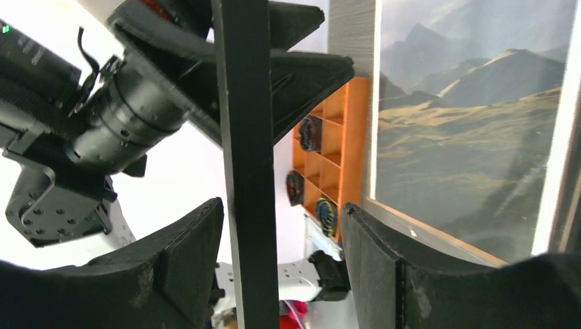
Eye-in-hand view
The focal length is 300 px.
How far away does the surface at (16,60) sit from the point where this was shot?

It's roughly 17 cm from the lens.

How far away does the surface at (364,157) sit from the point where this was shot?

It's roughly 59 cm from the lens.

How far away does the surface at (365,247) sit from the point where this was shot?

It's roughly 10 cm from the lens.

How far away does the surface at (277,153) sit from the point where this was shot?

It's roughly 82 cm from the lens.

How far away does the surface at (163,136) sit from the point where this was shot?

It's roughly 22 cm from the lens.

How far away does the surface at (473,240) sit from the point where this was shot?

It's roughly 38 cm from the lens.

